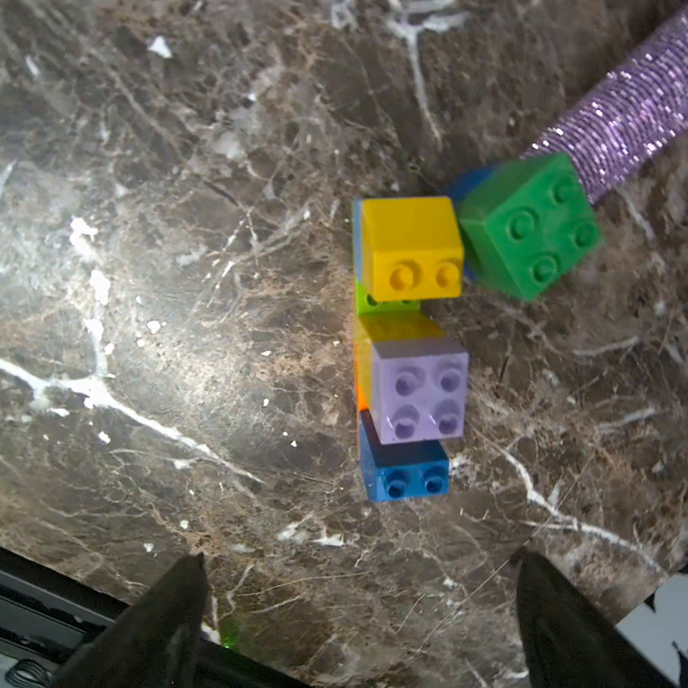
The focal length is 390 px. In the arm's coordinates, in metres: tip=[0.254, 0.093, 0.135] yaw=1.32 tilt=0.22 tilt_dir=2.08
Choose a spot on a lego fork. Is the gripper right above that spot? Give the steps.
Lego fork: at (416, 368)
Where the gripper would land: (320, 376)
Gap right in the image ≈ 0.029 m
Gap up in the image ≈ 0.031 m
Image right, in the arm's axes = (cos(yaw), sin(yaw)) = (cos(1.32), sin(1.32)) = (0.248, 0.969)
Image up, in the arm's axes = (-sin(yaw), cos(yaw)) = (-0.969, 0.248)
Move = gap right × image right + gap up × image up = 0.029 × (0.248, 0.969) + 0.031 × (-0.969, 0.248) = (-0.023, 0.036) m
Goal = tip + move = (0.254, 0.093) + (-0.023, 0.036) = (0.231, 0.129) m
Distance to move = √((-0.023)² + 0.036²) = 0.043 m
Lined up (within 0.02 m)? 0.043 ≥ 0.02, so no
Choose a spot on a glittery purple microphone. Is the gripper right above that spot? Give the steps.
Glittery purple microphone: at (673, 94)
Where the gripper would land: (320, 376)
Gap right in the image ≈ 0.142 m
Gap up in the image ≈ 0.122 m
Image right, in the arm's axes = (cos(yaw), sin(yaw)) = (cos(1.32), sin(1.32)) = (0.248, 0.969)
Image up, in the arm's axes = (-sin(yaw), cos(yaw)) = (-0.969, 0.248)
Move = gap right × image right + gap up × image up = 0.142 × (0.248, 0.969) + 0.122 × (-0.969, 0.248) = (-0.083, 0.168) m
Goal = tip + move = (0.254, 0.093) + (-0.083, 0.168) = (0.171, 0.261) m
Distance to move = √((-0.083)² + 0.168²) = 0.187 m
Lined up (within 0.02 m)? 0.187 ≥ 0.02, so no
